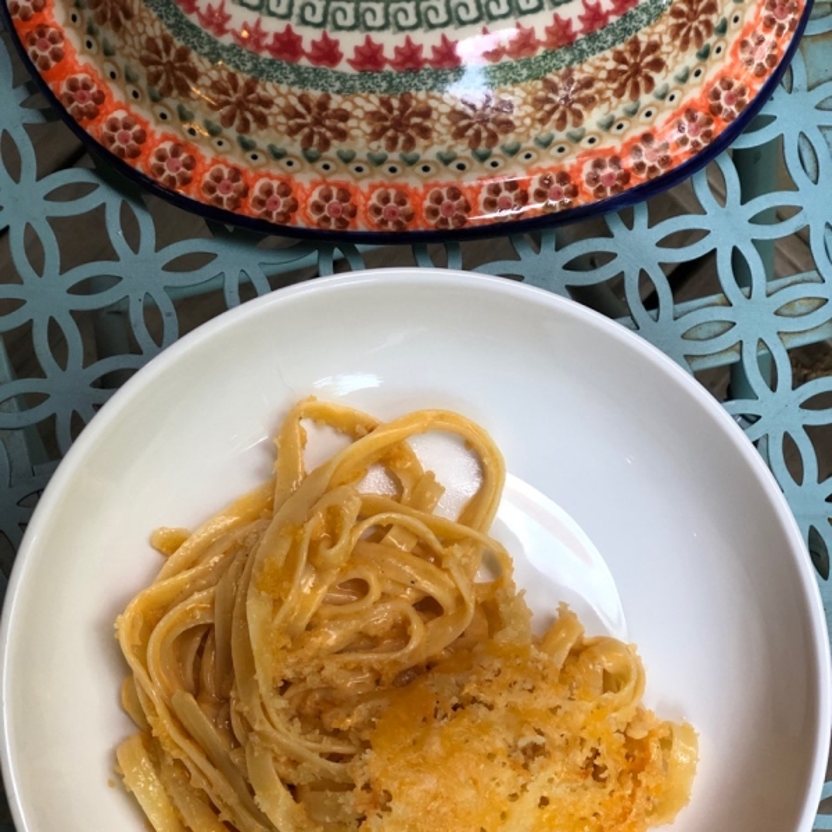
the pasta at pixel [379, 666] depth from viewpoint	328 mm
camera depth of point [200, 122]	335 mm
sensor-to-point [226, 52] distance	329 mm
point [119, 103] depth estimate	338 mm
camera range to point [498, 137]	333 mm
